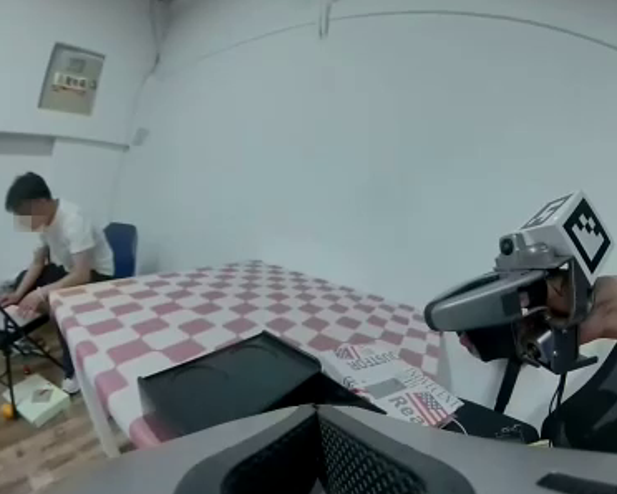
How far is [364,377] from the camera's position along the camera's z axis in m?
0.416

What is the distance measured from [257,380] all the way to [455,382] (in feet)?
3.173

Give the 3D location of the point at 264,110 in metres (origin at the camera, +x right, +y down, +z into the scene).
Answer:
(-0.245, -0.771, 1.335)

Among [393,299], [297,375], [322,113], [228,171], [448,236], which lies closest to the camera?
[297,375]

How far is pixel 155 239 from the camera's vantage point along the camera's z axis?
1.948m

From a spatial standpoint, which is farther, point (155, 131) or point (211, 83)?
point (155, 131)

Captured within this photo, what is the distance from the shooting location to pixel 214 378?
1.012 ft

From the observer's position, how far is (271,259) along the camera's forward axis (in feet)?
4.469

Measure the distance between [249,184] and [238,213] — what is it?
0.592 feet

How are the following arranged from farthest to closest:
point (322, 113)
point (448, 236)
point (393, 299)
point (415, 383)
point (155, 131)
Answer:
point (155, 131) > point (322, 113) > point (393, 299) > point (448, 236) > point (415, 383)

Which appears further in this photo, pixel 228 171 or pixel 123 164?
pixel 123 164

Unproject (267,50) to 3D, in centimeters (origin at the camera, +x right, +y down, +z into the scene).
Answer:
(-24.0, -116.8, 130.6)

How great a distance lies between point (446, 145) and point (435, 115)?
13.8 centimetres

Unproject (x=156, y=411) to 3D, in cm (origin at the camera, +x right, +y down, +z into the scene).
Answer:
(-18.0, 18.7, 22.8)

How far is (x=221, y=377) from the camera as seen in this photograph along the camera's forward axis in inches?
12.39

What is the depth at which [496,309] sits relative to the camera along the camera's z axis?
0.536 feet

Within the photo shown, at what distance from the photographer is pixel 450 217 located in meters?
0.923

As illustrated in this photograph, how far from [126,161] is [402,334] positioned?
2.584 meters

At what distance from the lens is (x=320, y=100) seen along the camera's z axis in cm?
116.9

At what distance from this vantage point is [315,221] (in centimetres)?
121.7

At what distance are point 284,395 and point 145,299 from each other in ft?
1.886

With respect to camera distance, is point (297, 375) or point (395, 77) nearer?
point (297, 375)

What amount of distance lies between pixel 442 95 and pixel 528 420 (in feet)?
4.717
